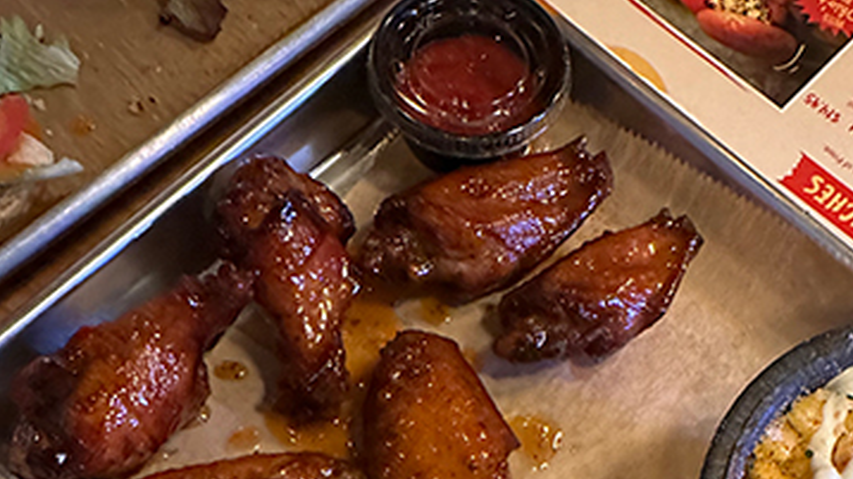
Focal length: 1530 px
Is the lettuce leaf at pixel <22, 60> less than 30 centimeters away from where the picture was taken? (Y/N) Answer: N
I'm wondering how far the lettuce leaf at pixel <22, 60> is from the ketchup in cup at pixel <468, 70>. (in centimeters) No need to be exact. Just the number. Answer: 15
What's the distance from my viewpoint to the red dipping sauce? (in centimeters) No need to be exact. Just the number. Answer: 52
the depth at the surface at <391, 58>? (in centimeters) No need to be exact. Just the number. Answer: 51
